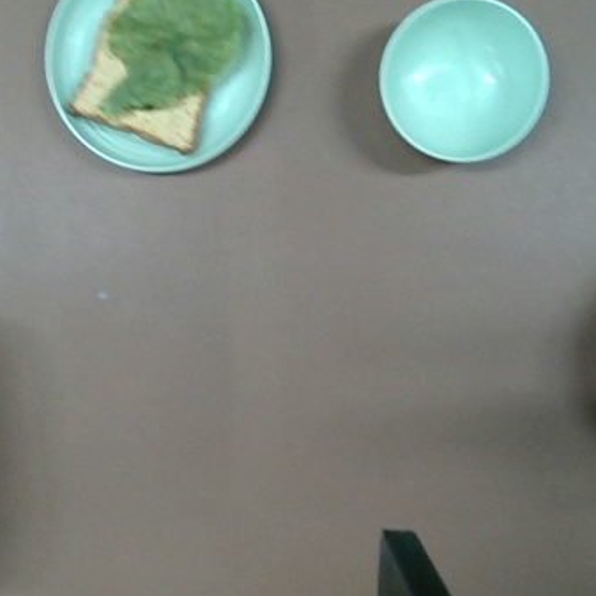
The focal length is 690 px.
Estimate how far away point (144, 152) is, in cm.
61.8
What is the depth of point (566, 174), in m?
0.606
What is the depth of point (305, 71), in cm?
61.6
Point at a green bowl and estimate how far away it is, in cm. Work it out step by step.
Location: (466, 66)
Endpoints: (381, 78), (549, 78)
Span in the image = 549 - 381 = 168 px
Physical span: about 13.6 cm
Distance from the camera = focal length * physical span / span in the image = 690 * 13.6 / 168 = 55.9 cm
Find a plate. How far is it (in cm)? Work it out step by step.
Location: (237, 98)
Endpoints: (45, 57), (271, 57)
Span in the image = 271 - 45 = 226 px
Physical span: about 20.1 cm
Distance from the camera = focal length * physical span / span in the image = 690 * 20.1 / 226 = 61.4 cm
